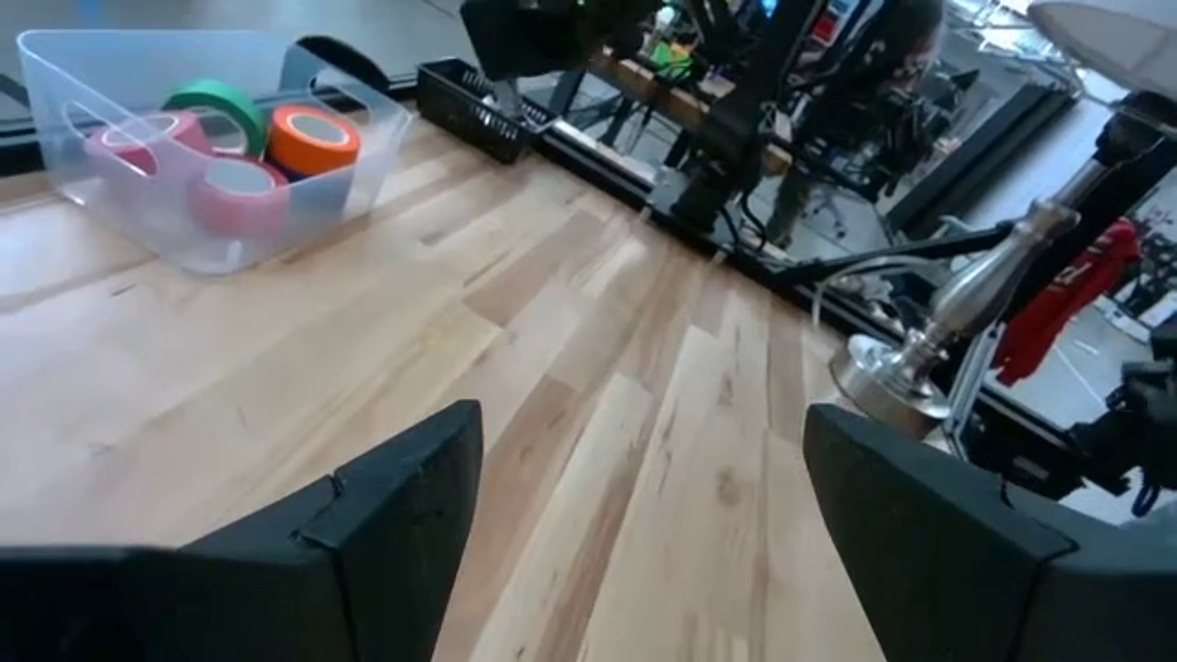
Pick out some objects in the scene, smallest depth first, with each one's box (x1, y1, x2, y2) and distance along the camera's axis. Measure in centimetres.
1. clear plastic bin: [18, 31, 412, 274], 30.0 cm
2. pink tape roll: [189, 154, 289, 237], 33.0 cm
3. pink tape roll: [85, 110, 213, 206], 33.2 cm
4. green tape roll: [164, 79, 269, 158], 39.3 cm
5. orange tape roll: [267, 105, 360, 177], 42.0 cm
6. black plastic basket: [417, 59, 555, 164], 66.8 cm

